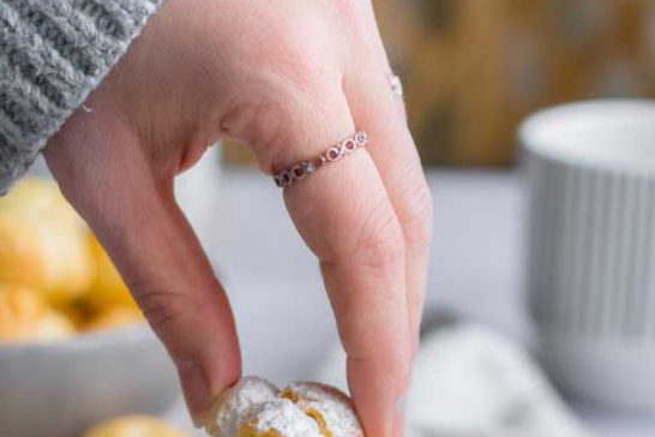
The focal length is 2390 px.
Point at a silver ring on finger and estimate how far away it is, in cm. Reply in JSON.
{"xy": [320, 160], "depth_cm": 47.0}
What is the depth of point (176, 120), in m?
0.480
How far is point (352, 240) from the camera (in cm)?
47.7
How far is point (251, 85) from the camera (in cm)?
46.4
